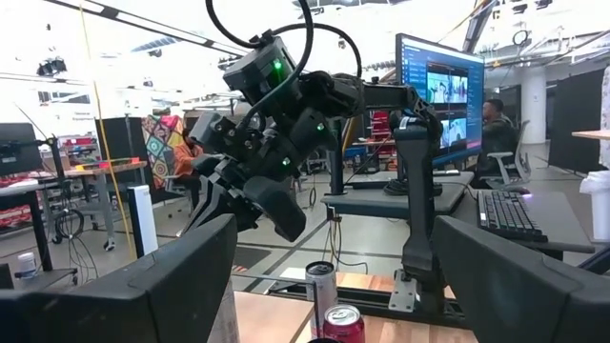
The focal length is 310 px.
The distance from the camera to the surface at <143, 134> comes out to 522 centimetres.
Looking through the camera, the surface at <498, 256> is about 7 centimetres away.
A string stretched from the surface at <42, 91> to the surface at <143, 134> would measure 141 centimetres.
